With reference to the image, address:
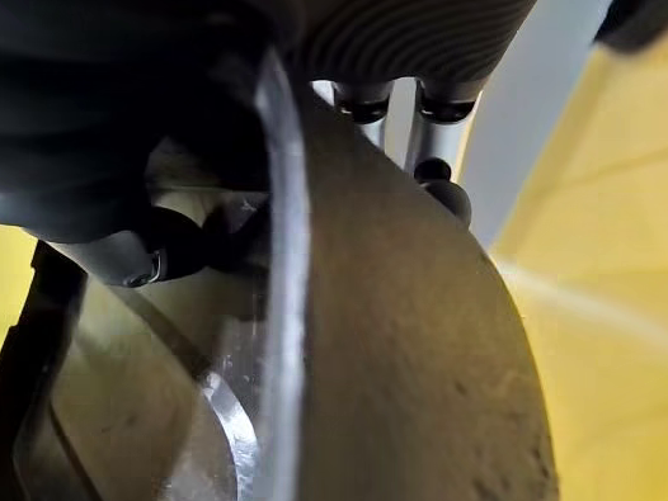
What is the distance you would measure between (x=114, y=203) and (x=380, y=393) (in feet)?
0.216

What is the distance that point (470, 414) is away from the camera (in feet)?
0.184

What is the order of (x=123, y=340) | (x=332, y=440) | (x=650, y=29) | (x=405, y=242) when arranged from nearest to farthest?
(x=332, y=440)
(x=405, y=242)
(x=123, y=340)
(x=650, y=29)

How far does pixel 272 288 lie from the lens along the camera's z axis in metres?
0.048

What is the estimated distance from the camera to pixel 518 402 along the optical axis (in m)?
0.064

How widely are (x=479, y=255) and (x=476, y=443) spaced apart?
1.32 inches

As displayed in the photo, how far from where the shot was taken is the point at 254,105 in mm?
67

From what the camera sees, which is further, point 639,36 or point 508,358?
point 639,36

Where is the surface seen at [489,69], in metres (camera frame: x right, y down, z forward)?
(0.034, -0.040, 0.090)

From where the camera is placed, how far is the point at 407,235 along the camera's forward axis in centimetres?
6.3

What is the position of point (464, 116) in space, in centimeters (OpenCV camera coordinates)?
(3.6, -3.8, 11.5)

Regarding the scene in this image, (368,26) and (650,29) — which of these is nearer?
(368,26)

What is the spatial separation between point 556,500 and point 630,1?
26.5 cm

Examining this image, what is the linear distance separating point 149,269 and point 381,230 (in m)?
0.067

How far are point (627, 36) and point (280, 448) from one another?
0.281m

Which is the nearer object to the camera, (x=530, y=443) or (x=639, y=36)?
(x=530, y=443)

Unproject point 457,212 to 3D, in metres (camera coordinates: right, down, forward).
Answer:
(0.038, -0.012, 0.123)

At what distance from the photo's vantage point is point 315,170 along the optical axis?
5.5cm

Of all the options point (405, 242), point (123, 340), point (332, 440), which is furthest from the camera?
point (123, 340)

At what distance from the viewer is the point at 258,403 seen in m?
0.108

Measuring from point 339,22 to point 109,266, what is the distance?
7.2cm

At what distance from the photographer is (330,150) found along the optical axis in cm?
5.9

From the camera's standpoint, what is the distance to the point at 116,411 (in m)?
0.154
